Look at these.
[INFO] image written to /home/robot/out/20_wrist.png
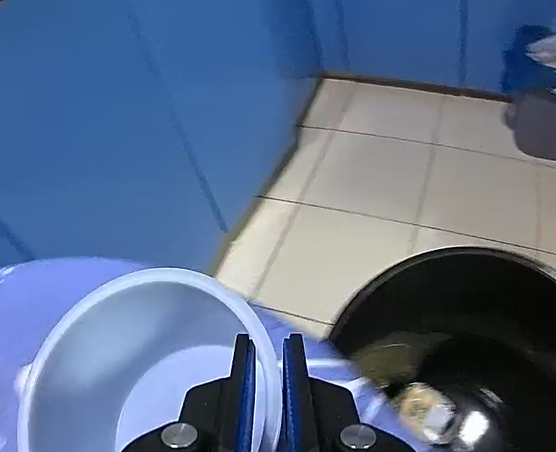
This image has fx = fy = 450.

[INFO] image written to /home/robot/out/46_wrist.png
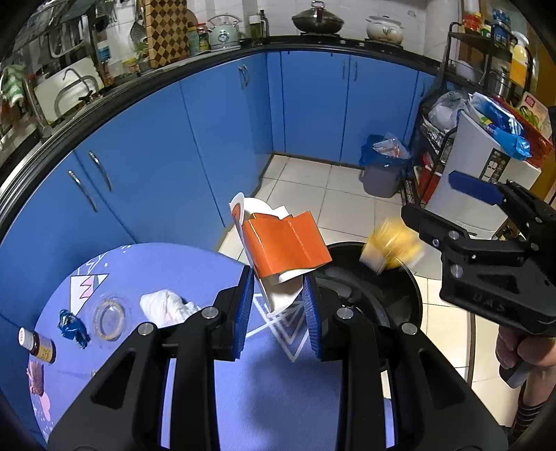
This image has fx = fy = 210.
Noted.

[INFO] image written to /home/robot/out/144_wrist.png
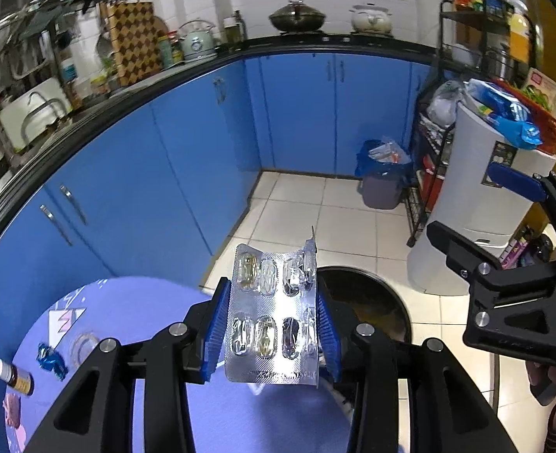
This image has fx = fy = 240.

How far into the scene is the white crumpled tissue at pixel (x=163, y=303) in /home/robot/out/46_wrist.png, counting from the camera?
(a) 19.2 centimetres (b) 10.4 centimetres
a
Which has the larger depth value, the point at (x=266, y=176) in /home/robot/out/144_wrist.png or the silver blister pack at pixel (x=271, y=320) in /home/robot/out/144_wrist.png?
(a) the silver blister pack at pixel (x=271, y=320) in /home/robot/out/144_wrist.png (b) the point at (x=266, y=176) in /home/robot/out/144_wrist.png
b
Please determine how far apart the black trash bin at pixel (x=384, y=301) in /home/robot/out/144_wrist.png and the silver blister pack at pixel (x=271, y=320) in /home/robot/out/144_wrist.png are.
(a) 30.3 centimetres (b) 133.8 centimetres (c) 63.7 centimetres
a
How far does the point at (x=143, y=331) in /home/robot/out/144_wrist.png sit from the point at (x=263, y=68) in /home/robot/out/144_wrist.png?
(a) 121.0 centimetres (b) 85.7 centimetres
a
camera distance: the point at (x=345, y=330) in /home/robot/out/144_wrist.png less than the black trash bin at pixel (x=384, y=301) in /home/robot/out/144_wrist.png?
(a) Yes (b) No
a
